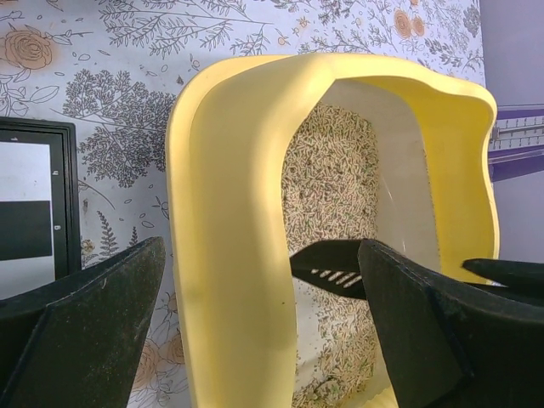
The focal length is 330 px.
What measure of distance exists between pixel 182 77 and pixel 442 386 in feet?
0.919

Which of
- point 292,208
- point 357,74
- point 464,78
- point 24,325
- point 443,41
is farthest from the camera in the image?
point 464,78

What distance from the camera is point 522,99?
59.4 centimetres

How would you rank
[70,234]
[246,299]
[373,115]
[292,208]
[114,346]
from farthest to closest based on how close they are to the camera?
[373,115]
[292,208]
[70,234]
[246,299]
[114,346]

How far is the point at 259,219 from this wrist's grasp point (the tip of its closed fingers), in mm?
13

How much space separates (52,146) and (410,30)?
48.5 centimetres

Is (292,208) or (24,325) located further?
(292,208)

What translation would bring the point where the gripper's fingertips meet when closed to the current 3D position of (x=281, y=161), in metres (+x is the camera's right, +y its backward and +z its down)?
(0.009, -0.010, -0.040)

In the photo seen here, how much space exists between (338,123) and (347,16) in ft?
0.525

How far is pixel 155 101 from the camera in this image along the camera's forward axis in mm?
271

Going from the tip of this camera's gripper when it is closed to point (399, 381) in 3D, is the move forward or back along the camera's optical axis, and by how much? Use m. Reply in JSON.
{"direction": "back", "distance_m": 0.042}

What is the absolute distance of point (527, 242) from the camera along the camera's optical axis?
1.995 feet

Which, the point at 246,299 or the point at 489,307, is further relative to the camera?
the point at 246,299

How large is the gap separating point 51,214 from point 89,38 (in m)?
0.135

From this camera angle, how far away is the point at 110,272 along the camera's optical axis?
100 millimetres

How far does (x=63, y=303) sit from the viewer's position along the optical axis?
77 millimetres

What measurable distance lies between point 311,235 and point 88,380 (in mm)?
267

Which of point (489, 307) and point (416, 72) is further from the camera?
point (416, 72)

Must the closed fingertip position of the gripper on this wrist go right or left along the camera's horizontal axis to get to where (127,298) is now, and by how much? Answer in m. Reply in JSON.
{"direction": "left", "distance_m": 0.045}

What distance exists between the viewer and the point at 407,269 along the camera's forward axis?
4.08 inches

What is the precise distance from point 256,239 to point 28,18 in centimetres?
22.6

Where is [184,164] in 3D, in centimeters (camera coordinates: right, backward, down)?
(-4.6, -18.8, -2.4)

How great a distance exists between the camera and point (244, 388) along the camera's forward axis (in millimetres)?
172

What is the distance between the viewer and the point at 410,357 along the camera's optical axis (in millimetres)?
98

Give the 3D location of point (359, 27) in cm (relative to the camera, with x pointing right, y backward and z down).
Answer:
(11.9, -41.5, -22.5)

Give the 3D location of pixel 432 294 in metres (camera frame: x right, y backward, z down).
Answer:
(0.044, -0.086, 0.023)

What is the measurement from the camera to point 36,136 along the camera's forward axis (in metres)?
0.209
